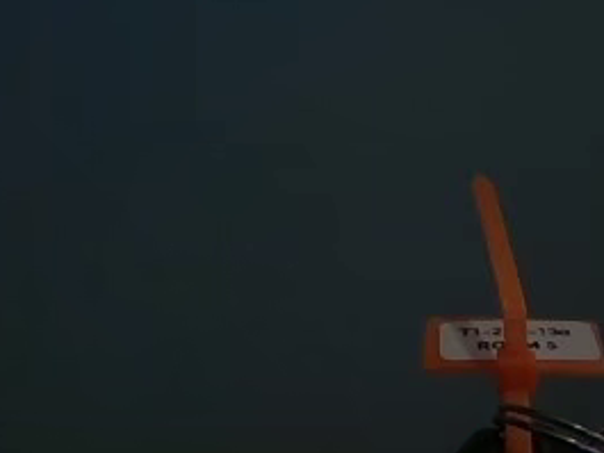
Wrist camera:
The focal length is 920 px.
Is the orange tag at (x=504, y=333) more than 30 centimetres from where the picture was taken? Answer: no
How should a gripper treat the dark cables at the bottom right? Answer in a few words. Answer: Gently, without pulling or kinking them
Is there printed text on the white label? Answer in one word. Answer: Yes
Please determine how far apart point (x=443, y=51) and the orange tag at (x=504, y=333) are. [centimetres] Answer: roughly 36.2 centimetres
Camera-to-point (x=584, y=35) range? [centimetres] Answer: roughly 49.3 centimetres
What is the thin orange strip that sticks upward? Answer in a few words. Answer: The tail of a cable tie
